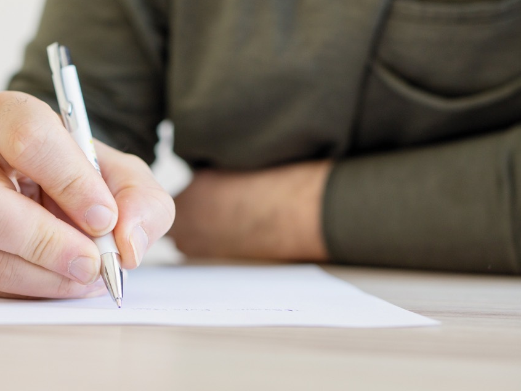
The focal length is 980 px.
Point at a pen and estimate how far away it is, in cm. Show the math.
Pixel: (88, 149)
Edge pixels: (55, 42), (119, 306)
Apparent size = sqrt((119 - 55)^2 + (306 - 42)^2) = 272 px
Real size: about 10.6 cm
Distance from the camera = focal length * real size / apparent size = 980 * 10.6 / 272 = 38.2 cm
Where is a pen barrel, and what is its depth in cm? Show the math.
Pixel: (82, 137)
Edge pixels: (66, 66), (107, 252)
Apparent size = sqrt((107 - 66)^2 + (252 - 66)^2) = 190 px
Real size: about 7.5 cm
Distance from the camera = focal length * real size / apparent size = 980 * 7.5 / 190 = 38.7 cm
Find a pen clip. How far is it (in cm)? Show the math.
Pixel: (58, 80)
Edge pixels: (55, 42), (70, 132)
Apparent size = sqrt((70 - 55)^2 + (132 - 42)^2) = 91 px
Real size: about 3.6 cm
Distance from the camera = focal length * real size / apparent size = 980 * 3.6 / 91 = 38.8 cm
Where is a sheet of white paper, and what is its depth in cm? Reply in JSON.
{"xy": [154, 300], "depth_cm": 37.2}
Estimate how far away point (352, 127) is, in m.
0.569
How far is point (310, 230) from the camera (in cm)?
53.6
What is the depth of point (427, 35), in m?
0.534
